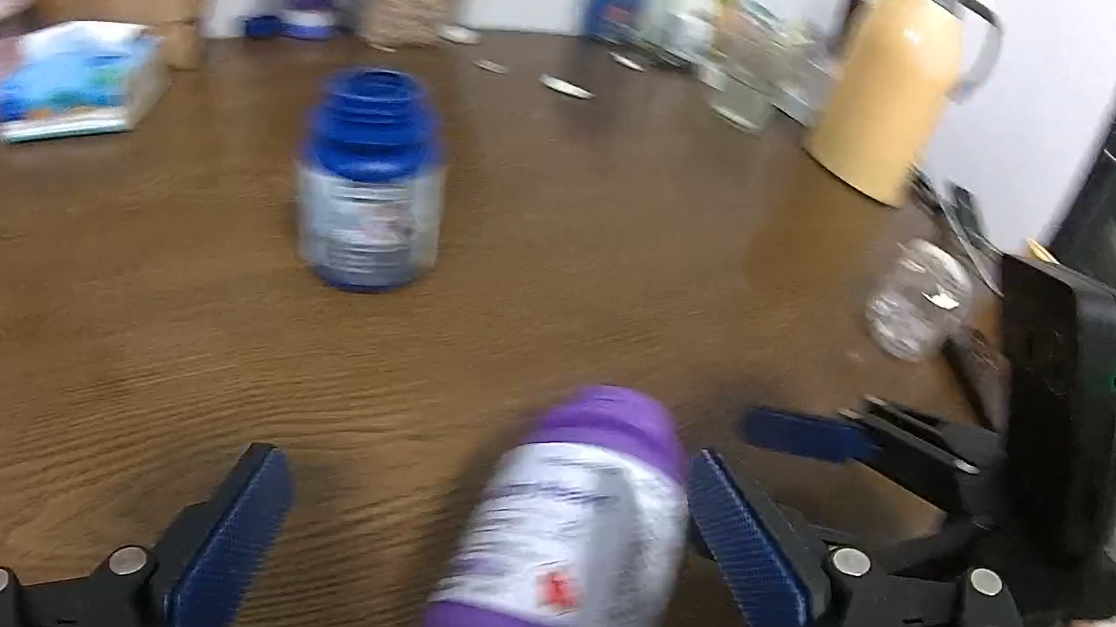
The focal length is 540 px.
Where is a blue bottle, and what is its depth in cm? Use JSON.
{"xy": [371, 158], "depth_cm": 22.2}
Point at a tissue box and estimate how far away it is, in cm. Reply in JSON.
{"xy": [142, 70], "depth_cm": 35.7}
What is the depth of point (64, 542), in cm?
14.4
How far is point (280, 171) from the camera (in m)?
0.336
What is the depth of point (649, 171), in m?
0.422
